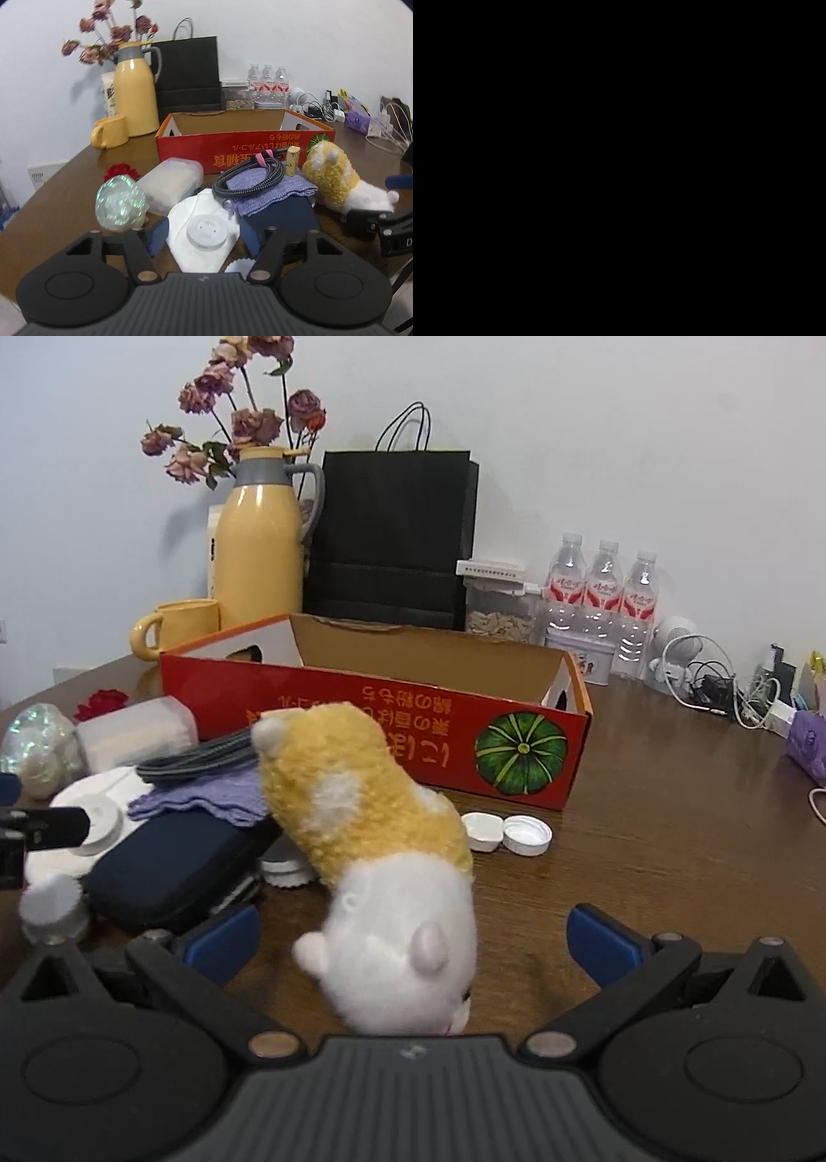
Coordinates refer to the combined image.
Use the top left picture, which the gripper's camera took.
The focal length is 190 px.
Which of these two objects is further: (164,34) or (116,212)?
(164,34)

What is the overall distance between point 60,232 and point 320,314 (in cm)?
28.9

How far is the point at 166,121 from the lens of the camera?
39.9 centimetres

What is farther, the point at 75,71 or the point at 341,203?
the point at 75,71

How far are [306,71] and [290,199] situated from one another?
0.844m

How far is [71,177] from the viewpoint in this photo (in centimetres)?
35.3

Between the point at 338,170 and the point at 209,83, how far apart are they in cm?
59.9

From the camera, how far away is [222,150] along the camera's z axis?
0.306 meters

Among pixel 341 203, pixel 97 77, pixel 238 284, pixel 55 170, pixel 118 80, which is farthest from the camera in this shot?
pixel 55 170

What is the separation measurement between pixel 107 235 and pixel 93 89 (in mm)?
805

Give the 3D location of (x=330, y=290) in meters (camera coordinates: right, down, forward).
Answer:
(0.041, 0.038, 0.043)

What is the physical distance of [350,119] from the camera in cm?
58.1

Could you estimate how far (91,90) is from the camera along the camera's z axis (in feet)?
2.384

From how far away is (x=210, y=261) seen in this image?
16.1cm

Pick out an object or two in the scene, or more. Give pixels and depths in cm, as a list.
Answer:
- table [65, 202]: 27.0 cm

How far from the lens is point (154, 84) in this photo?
56.9cm

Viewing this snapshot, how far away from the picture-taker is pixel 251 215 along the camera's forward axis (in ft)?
0.599

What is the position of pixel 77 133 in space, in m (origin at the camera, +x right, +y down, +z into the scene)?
(-0.650, -0.198, 0.812)
